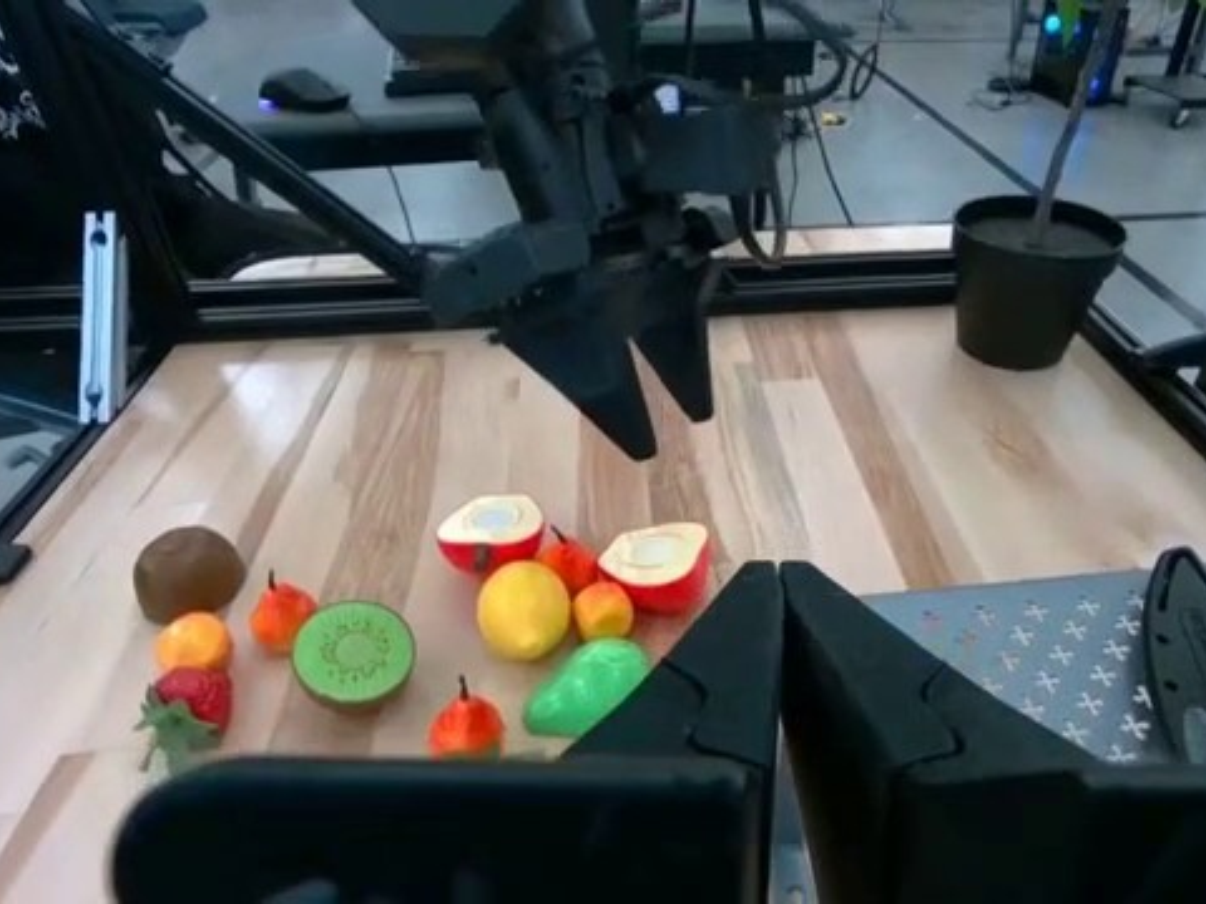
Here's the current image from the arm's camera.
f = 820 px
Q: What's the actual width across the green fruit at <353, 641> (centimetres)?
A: roughly 5.0 centimetres
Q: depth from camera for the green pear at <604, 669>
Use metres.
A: roughly 0.362 metres
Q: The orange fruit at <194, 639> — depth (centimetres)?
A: roughly 37.0 centimetres
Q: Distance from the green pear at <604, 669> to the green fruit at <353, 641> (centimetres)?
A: roughly 11.2 centimetres
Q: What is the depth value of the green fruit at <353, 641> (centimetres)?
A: roughly 36.0 centimetres
